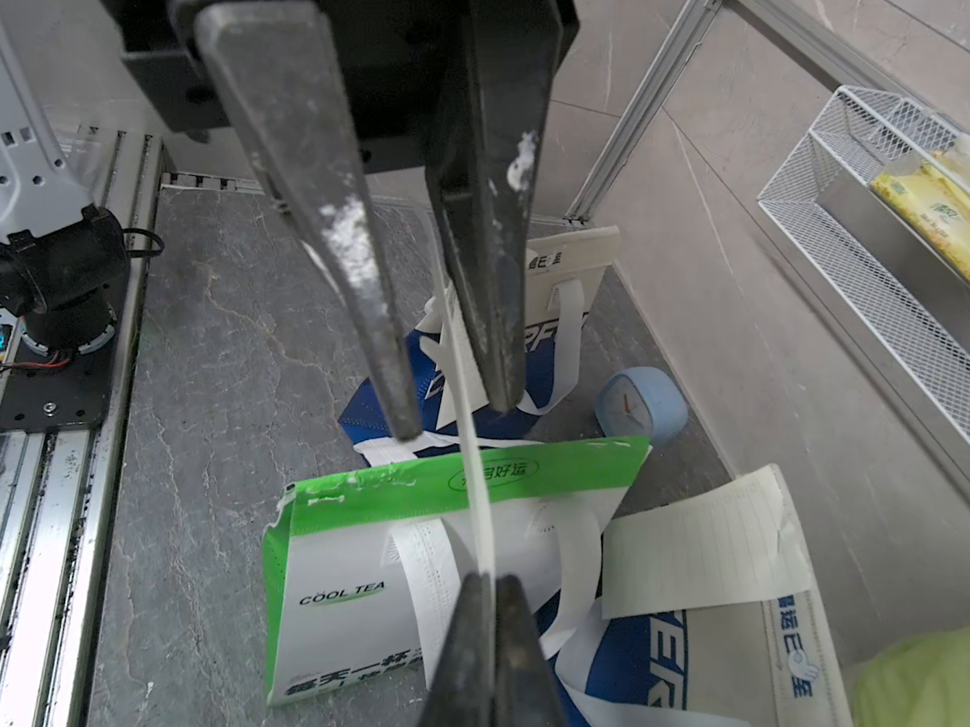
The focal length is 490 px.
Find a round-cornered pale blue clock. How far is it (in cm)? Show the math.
Location: (639, 401)
Endpoints: (598, 395), (688, 413)
Size in pixels = sqrt((688 - 598)^2 + (413 - 395)^2) = 92 px
True size ≈ 11.0 cm
Distance from the camera = focal length * true size / size in pixels = 490 * 11.0 / 92 = 58.6 cm
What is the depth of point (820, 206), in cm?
60.1
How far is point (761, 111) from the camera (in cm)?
68.2
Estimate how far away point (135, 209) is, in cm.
58.2
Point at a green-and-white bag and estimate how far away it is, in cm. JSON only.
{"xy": [356, 561], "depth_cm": 23.7}
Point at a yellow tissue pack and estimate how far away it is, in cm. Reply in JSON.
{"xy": [951, 238], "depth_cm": 38.7}
